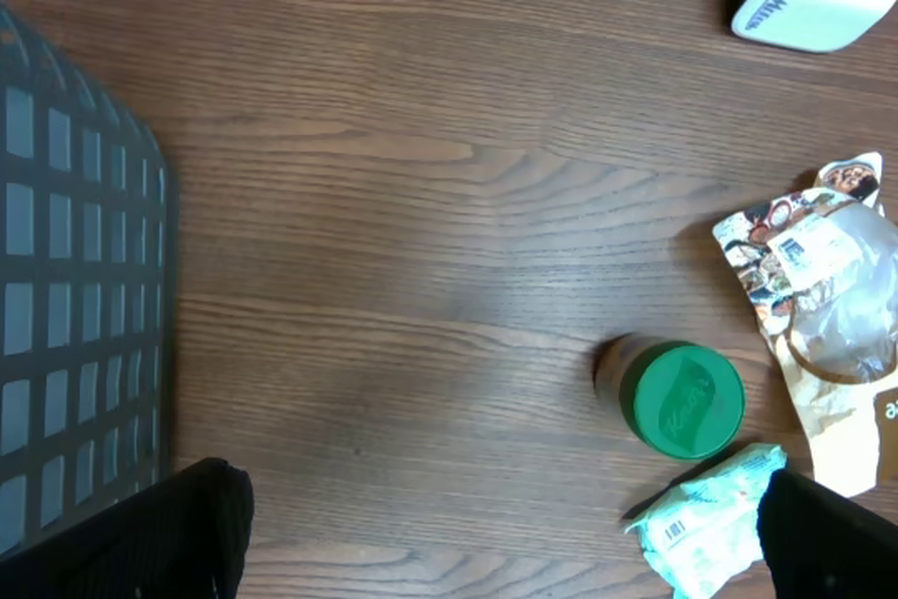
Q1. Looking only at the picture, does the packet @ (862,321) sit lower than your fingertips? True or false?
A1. False.

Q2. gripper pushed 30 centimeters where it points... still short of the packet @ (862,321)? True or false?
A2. false

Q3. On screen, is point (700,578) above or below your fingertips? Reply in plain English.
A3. Point (700,578) appears below the fingertips in the image.

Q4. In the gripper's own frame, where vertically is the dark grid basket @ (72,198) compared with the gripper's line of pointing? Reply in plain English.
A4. The end-effector-frame vertical offset from the gripper line to the dark grid basket comes out to 1.3 centimeters up.

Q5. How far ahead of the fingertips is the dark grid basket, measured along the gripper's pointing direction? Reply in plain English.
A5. Only counting the approach direction, the dark grid basket is forward of the fingertip plane by 14.7 centimeters.

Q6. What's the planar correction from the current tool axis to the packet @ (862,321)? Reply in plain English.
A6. The alignment correction needed for the packet @ (862,321) in gripper coordinates is 24.1 centimeters right and 9.8 centimeters down.

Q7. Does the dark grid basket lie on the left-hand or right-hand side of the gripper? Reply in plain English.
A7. Relative to the gripper, the dark grid basket is on the left.

